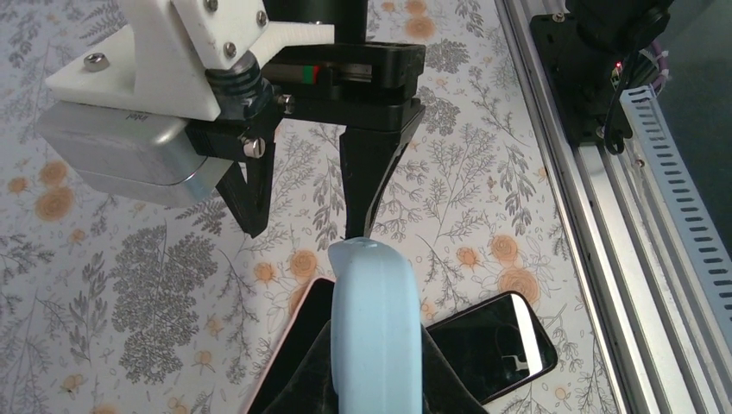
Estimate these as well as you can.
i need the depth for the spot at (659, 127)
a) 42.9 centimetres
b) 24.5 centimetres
a) 42.9 centimetres
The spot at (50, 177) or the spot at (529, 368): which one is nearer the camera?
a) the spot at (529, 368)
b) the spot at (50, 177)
a) the spot at (529, 368)
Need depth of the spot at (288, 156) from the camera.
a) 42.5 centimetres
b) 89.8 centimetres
a) 42.5 centimetres
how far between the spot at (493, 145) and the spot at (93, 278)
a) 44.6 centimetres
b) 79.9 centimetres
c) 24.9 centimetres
a) 44.6 centimetres
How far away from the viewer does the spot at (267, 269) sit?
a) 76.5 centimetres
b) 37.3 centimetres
b) 37.3 centimetres
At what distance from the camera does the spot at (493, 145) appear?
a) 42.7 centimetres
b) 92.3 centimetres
a) 42.7 centimetres
